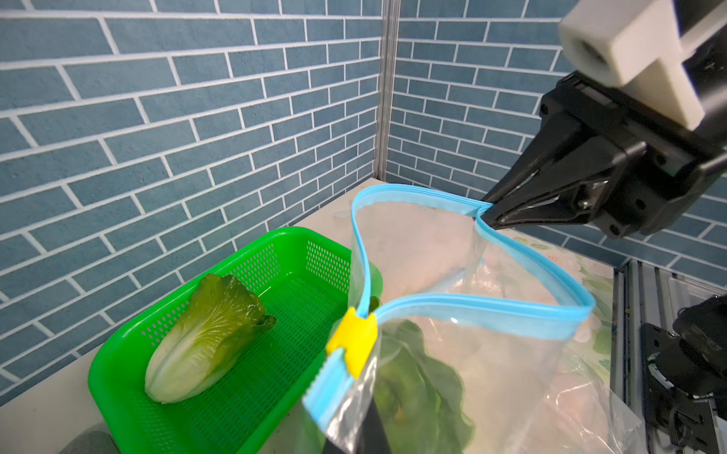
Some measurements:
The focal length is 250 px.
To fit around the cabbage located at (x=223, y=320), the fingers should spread 0.100 m.
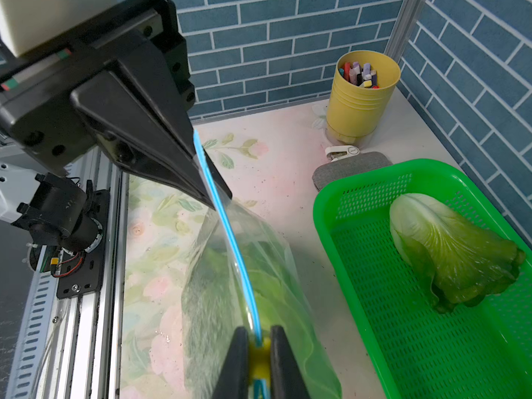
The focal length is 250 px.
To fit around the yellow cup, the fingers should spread 0.106 m.
